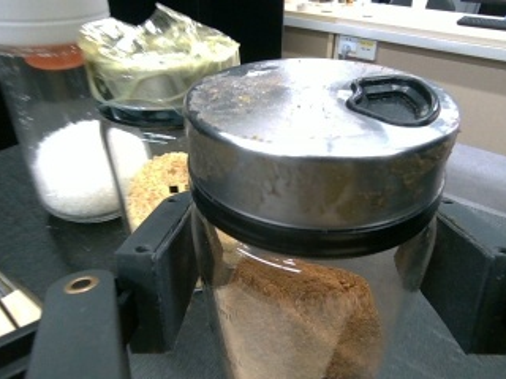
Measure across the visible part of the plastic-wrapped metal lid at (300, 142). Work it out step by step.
Actual size ≈ 3.8 cm
Opposite edges: (189, 134), (448, 154)
Size in pixels = √((448 − 189)² + (154 − 134)²) = 260 px
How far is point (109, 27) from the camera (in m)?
0.113
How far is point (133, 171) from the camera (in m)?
0.131
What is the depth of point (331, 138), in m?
0.044
